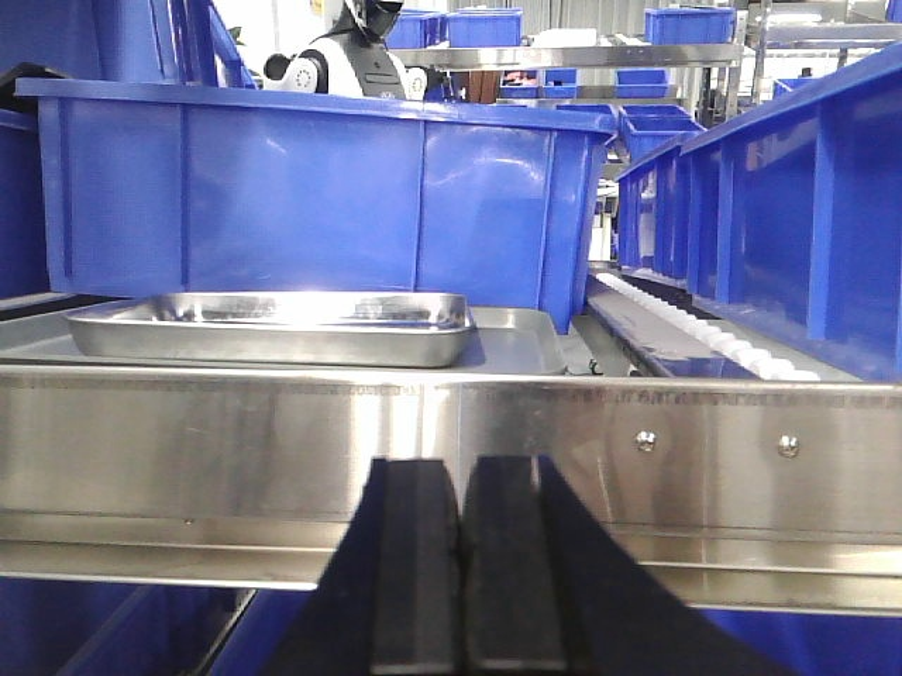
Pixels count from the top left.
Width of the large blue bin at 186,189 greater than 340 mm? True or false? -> false
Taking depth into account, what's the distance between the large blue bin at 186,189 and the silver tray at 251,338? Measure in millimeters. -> 247 mm
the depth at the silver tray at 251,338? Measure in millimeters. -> 364 mm
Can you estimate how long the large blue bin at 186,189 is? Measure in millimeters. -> 438 mm
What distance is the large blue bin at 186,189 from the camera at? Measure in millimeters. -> 557 mm
